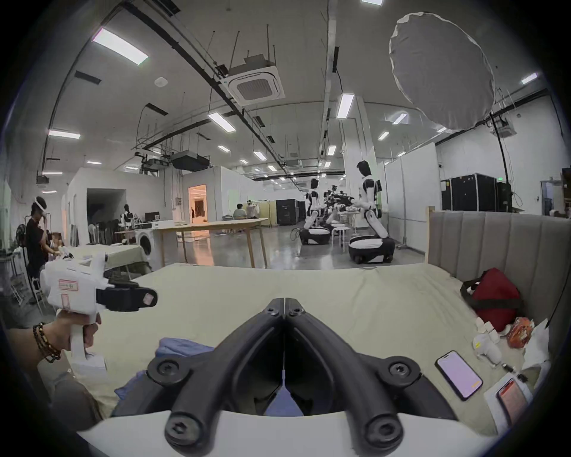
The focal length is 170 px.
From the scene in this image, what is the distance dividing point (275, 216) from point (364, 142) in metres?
5.178

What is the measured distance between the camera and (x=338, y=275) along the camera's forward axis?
91.8 cm

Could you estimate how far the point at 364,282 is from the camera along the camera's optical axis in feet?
2.551

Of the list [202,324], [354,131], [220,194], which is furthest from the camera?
[220,194]

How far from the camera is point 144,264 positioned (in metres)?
1.625

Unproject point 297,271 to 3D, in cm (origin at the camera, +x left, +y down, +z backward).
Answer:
(-7.8, 27.2, -105.9)

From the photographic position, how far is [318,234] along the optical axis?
3766mm

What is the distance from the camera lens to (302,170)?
8.894 meters

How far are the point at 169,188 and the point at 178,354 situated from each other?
859.4 centimetres

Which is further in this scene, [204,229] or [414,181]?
[414,181]

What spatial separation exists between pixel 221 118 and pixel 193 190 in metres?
4.847

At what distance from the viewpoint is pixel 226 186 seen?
7.314 m

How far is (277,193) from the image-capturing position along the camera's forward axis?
8669 millimetres

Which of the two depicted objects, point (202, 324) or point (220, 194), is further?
point (220, 194)

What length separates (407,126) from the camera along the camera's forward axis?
18.647ft

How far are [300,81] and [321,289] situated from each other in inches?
241.95

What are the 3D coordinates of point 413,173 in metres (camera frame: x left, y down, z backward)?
(-2.241, -0.971, -2.302)

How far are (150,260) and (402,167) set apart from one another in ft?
16.093

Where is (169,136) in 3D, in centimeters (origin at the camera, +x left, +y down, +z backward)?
(385.4, -305.1, -418.1)

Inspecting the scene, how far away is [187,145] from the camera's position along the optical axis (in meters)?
6.833

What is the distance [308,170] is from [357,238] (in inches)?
283.27

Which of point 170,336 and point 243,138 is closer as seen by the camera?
point 170,336

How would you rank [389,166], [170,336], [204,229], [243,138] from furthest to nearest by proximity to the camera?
[243,138]
[389,166]
[204,229]
[170,336]
